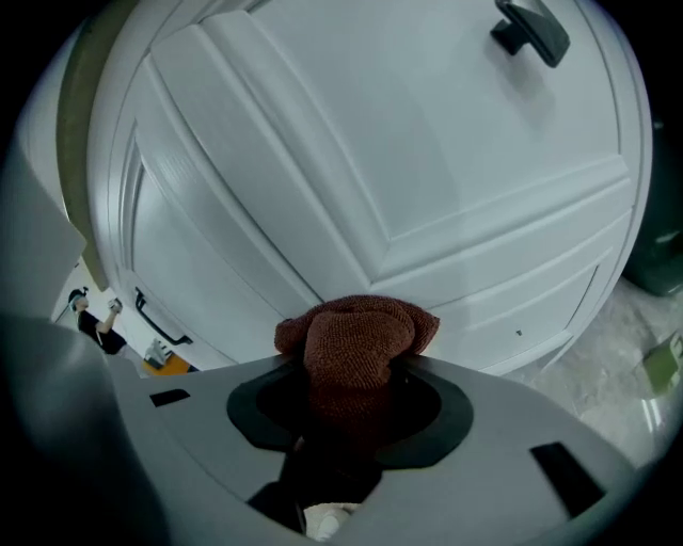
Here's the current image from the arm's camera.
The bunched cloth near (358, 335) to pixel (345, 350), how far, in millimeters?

About 10 mm.

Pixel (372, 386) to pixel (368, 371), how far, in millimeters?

About 7 mm.

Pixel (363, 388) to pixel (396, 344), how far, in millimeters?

About 29 mm.

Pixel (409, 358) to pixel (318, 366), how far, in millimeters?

About 46 mm.

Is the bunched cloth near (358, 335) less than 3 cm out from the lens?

No.

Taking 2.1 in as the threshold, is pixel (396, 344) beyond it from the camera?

Yes.

